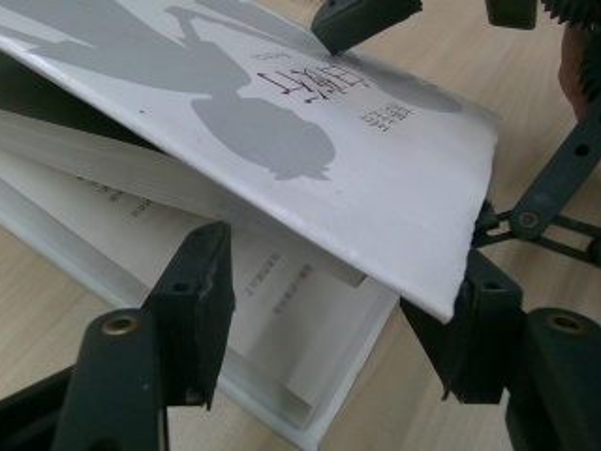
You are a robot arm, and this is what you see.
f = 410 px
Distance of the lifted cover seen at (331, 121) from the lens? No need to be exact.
around 10 cm

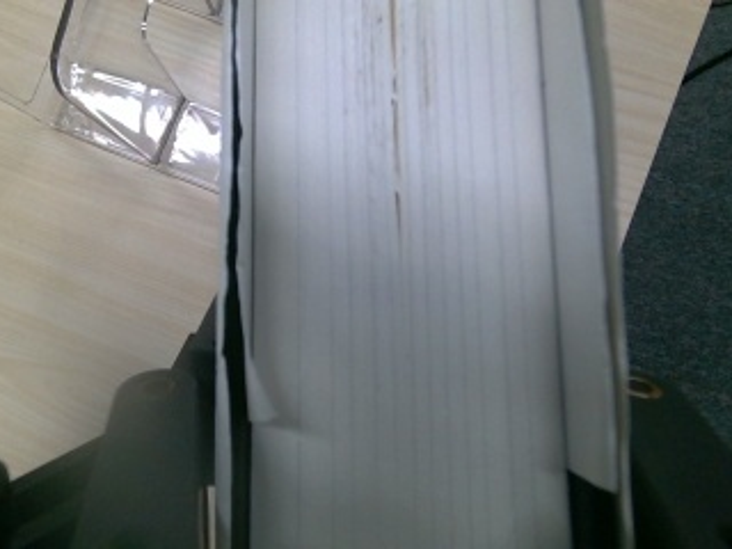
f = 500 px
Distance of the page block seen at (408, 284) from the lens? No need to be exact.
around 7 cm

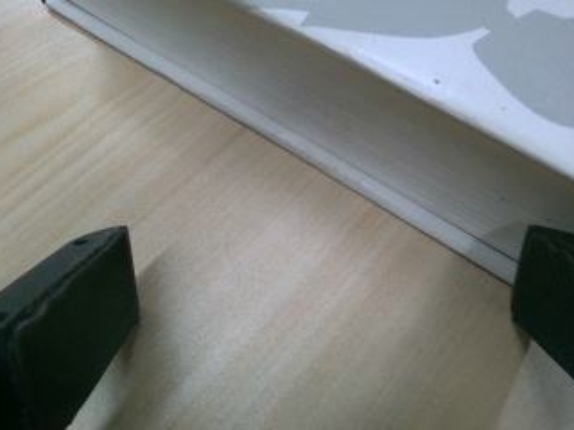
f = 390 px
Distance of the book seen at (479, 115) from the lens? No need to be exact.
around 7 cm

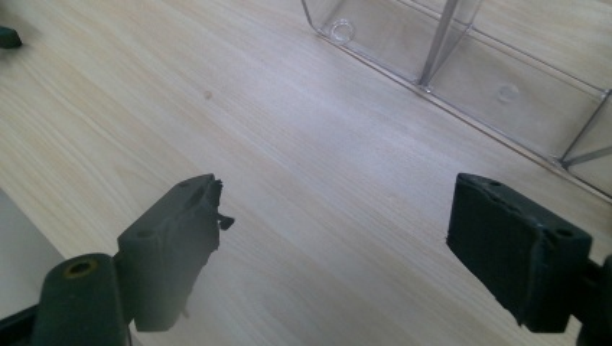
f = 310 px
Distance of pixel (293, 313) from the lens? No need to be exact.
around 18 cm

